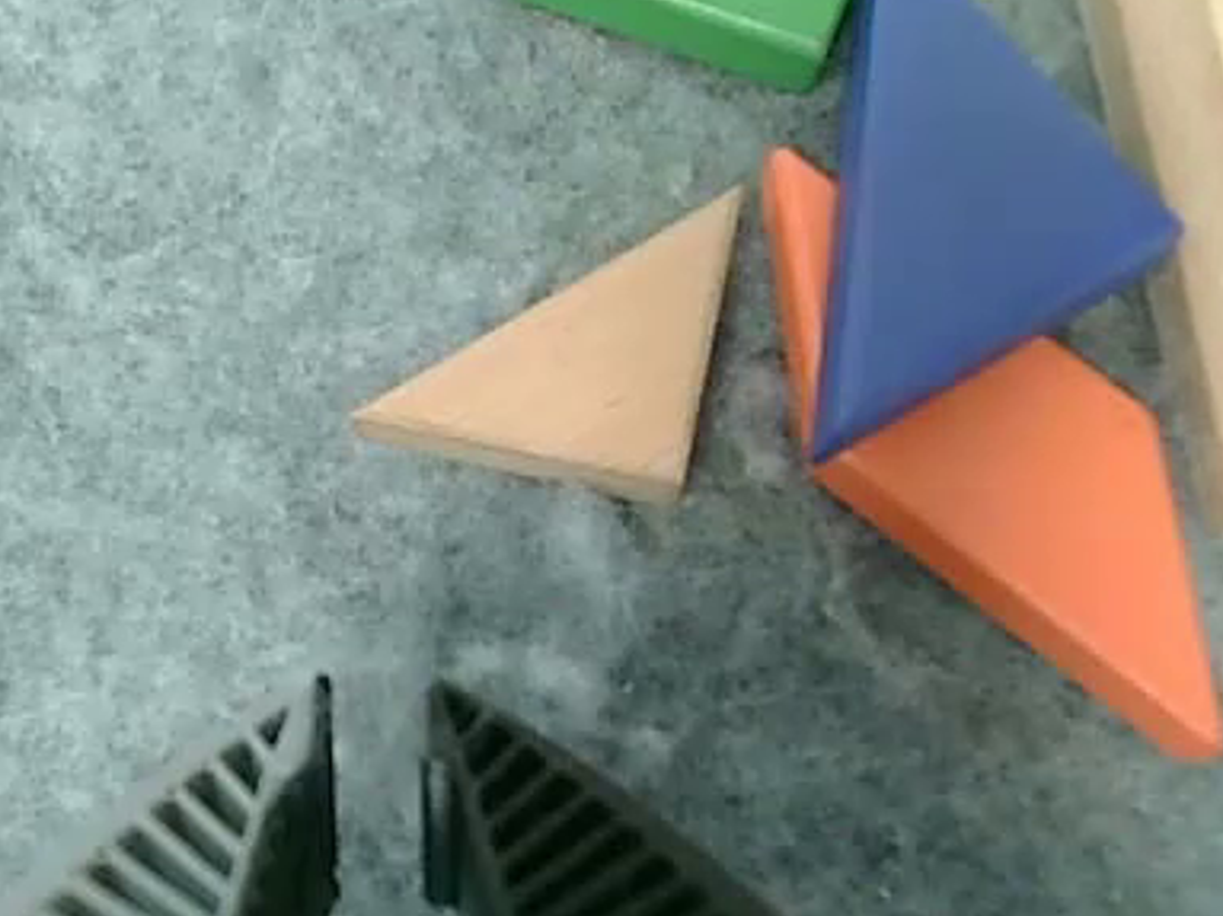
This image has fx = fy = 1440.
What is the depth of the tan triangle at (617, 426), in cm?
14.8
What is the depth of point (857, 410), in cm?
13.9
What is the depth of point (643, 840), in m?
0.107
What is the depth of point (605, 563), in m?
0.154
